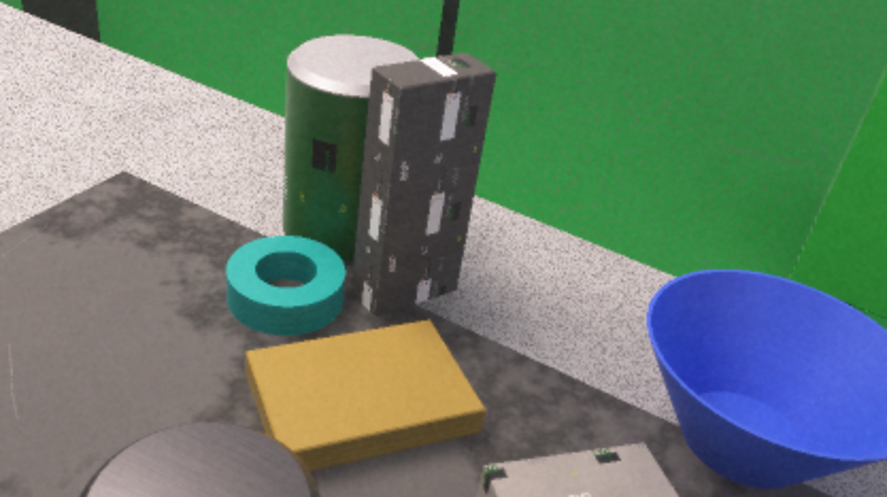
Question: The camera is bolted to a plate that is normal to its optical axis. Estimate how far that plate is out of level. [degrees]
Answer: 56

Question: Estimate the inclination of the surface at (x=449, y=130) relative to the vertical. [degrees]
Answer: 0

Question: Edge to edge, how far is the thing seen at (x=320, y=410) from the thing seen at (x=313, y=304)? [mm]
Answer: 21

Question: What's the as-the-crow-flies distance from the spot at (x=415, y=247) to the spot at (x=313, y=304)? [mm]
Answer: 59

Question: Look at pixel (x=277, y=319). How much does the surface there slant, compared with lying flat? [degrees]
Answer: 90

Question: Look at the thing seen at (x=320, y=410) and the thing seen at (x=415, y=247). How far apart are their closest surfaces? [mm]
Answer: 24

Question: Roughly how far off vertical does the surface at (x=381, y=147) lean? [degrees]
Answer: 0

